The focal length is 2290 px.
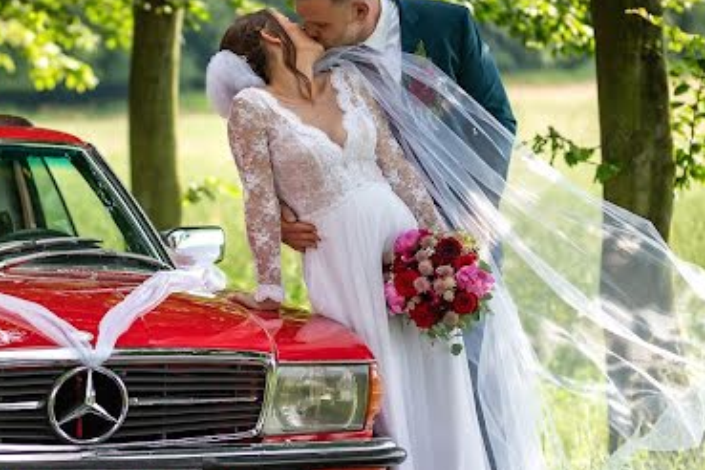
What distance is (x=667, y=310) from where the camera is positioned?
8.23 meters

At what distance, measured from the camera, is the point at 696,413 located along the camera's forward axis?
26.4 ft

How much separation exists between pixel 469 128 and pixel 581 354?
91 centimetres

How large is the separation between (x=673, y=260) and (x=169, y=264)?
1804mm

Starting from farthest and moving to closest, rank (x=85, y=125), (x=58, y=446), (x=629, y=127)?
(x=85, y=125) → (x=629, y=127) → (x=58, y=446)

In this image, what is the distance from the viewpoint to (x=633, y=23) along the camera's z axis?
10.4 metres

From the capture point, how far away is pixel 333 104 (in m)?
7.69

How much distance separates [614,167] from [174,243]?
2771 millimetres

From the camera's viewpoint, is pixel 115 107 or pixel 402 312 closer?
pixel 402 312

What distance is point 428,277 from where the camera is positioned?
734cm

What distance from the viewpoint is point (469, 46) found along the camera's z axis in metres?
8.11

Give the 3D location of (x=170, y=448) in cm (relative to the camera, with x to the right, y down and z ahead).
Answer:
(-53, 62, 668)

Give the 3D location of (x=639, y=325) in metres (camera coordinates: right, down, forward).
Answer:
(1.02, 0.32, 8.25)

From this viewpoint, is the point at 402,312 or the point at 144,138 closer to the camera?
the point at 402,312

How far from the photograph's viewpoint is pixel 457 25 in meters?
8.09

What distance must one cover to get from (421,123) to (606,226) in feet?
2.88

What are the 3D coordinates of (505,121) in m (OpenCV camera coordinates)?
(0.54, -0.40, 8.20)

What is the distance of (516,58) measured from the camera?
5974cm

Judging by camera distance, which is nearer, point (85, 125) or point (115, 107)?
point (85, 125)

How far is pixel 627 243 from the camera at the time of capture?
27.3 ft

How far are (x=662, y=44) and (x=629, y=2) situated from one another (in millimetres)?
241

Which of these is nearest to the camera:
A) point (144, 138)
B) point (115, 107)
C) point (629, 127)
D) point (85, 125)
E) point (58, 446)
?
point (58, 446)

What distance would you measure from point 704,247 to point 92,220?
854 centimetres
